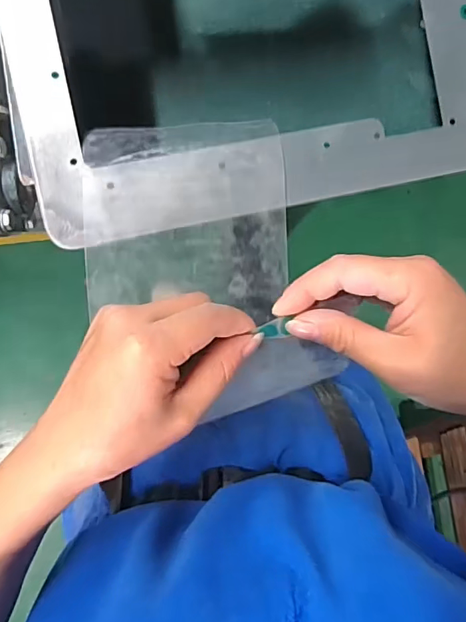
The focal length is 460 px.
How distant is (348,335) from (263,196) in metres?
0.14

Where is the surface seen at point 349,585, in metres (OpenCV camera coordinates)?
(0.048, 0.110, 0.215)

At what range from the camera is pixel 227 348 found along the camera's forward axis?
23.0cm

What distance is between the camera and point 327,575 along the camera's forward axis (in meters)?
0.22

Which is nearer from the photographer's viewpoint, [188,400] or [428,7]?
[188,400]

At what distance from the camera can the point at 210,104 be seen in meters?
0.44

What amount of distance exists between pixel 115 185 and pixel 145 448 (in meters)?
0.18

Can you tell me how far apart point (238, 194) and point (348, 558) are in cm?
21.5

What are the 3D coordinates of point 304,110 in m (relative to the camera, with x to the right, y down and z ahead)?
(0.075, -0.211, 0.455)

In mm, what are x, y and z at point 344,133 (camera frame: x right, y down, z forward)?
(83, -134, 327)

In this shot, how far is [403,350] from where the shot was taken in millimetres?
216

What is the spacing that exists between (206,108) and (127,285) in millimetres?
242

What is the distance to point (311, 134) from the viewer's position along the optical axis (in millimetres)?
324

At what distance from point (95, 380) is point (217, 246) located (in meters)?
0.14

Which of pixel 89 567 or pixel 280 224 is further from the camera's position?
pixel 280 224

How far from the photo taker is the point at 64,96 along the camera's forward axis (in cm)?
29.6

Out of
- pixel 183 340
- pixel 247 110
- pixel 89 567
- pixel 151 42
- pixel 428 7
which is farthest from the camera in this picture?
pixel 247 110

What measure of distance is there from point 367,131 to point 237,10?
219mm

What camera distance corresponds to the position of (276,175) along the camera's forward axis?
1.056 feet

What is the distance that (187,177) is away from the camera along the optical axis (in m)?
0.31

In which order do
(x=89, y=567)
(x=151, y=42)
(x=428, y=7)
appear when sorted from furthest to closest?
(x=151, y=42), (x=428, y=7), (x=89, y=567)

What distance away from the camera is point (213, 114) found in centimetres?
44.4

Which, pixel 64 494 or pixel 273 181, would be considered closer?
pixel 64 494
